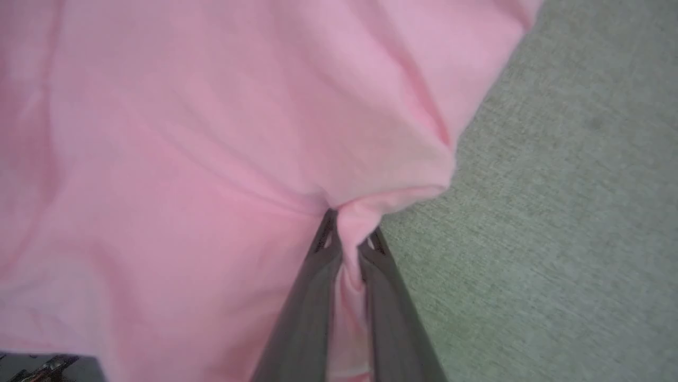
Looking through the camera, pixel (528, 70) is about 10 cm away.
The photo places pixel (507, 306) at a depth of 9 cm.
From where the picture was taken, pixel (578, 184) is about 9 cm away.
In this image, the depth of pixel (534, 346) is roughly 9 cm.
A straight line from pixel (494, 49) to pixel (540, 157) would be 4 cm long.
A string stretched from pixel (425, 225) to pixel (578, 184) would measure 6 cm.
In camera coordinates, pixel (540, 157) has a depth of 10 cm.
